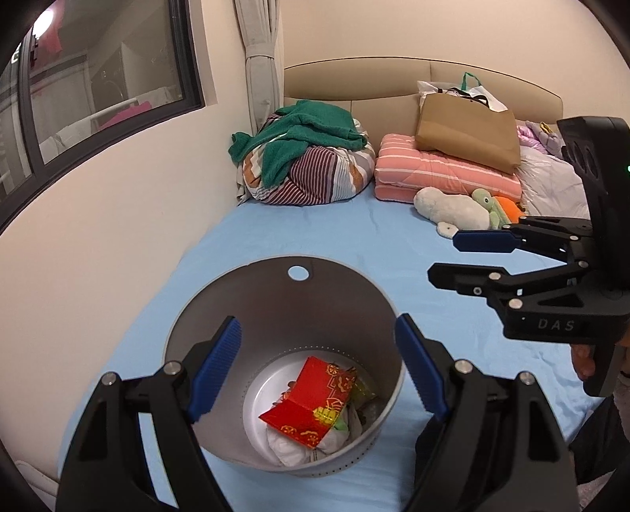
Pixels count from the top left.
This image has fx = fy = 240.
The distance between the lens and pixel (440, 190) is 77.5cm.
The distance between the lens and pixel (275, 103) is 104.7cm.
The distance between the lens and pixel (381, 61) is 94.3cm.
The distance between the lens and pixel (125, 236) is 57.6cm.
